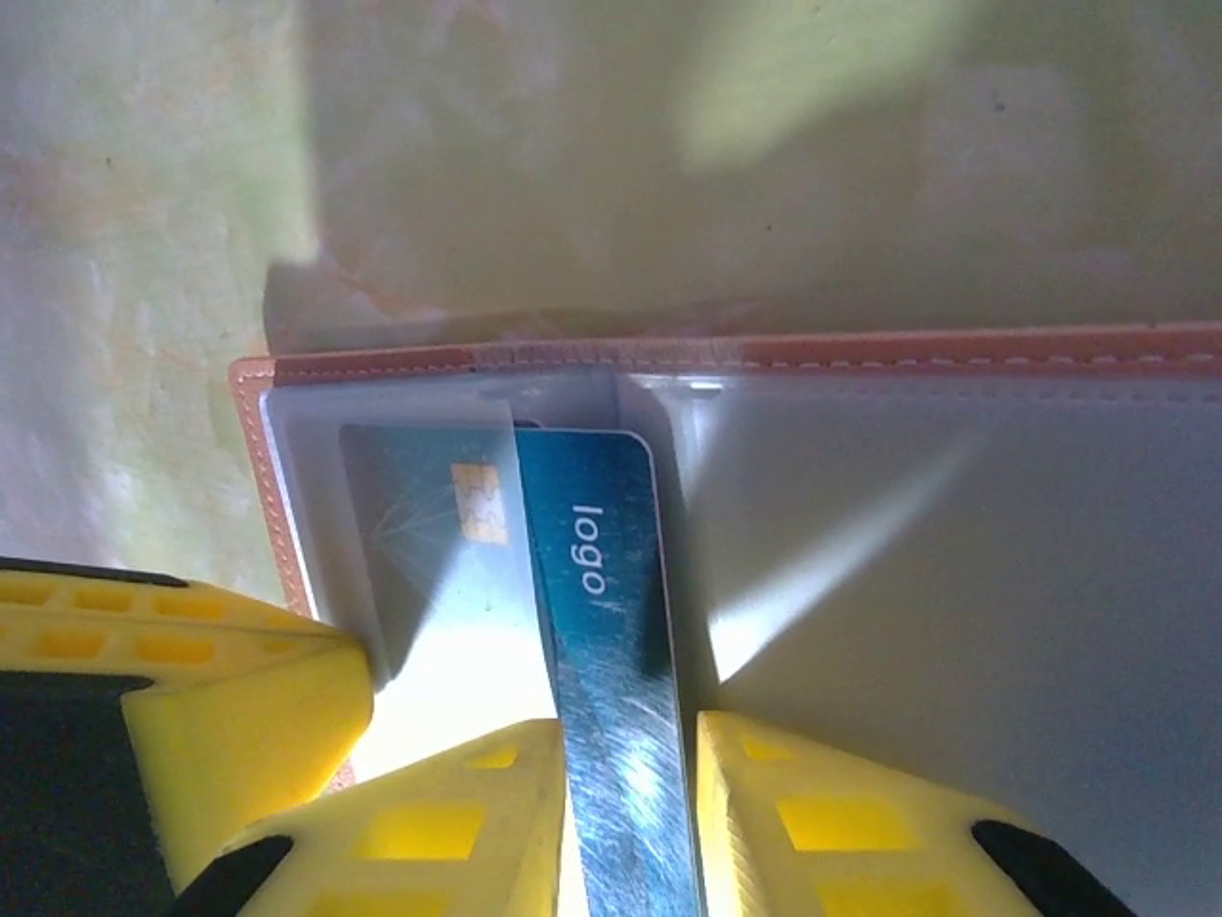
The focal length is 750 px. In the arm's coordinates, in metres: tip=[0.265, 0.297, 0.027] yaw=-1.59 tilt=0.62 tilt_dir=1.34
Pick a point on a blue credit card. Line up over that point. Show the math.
Blue credit card: at (602, 614)
Going straight down, the gripper lands at: (661, 719)
Error right in the picture ≈ -0.008 m
Error up in the picture ≈ 0.014 m
Picture right, in the arm's axes = (cos(yaw), sin(yaw)) = (cos(-1.59), sin(-1.59)) = (-0.019, -1.000)
Picture up, in the arm's axes = (-sin(yaw), cos(yaw)) = (1.000, -0.019)
Move = error right × picture right + error up × picture up = -0.008 × (-0.019, -1.000) + 0.014 × (1.000, -0.019) = (0.014, 0.008) m
New position = tip + move = (0.265, 0.297) + (0.014, 0.008) = (0.279, 0.305) m
Distance to move = √(0.014² + 0.008²) = 0.016 m
Already lined up (within 0.02 m)? 0.016 < 0.02, so yes
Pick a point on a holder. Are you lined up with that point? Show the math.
Holder: at (953, 350)
Going straight down, the gripper lands at: (661, 719)
Error right in the picture ≈ 0.030 m
Error up in the picture ≈ 0.050 m
Picture right, in the arm's axes = (cos(yaw), sin(yaw)) = (cos(-1.59), sin(-1.59)) = (-0.019, -1.000)
Picture up, in the arm's axes = (-sin(yaw), cos(yaw)) = (1.000, -0.019)
Move = error right × picture right + error up × picture up = 0.030 × (-0.019, -1.000) + 0.050 × (1.000, -0.019) = (0.049, -0.031) m
New position = tip + move = (0.265, 0.297) + (0.049, -0.031) = (0.314, 0.266) m
Distance to move = √(0.049² + (-0.031)²) = 0.058 m
Lined up (within 0.02 m)? 0.058 ≥ 0.02, so no
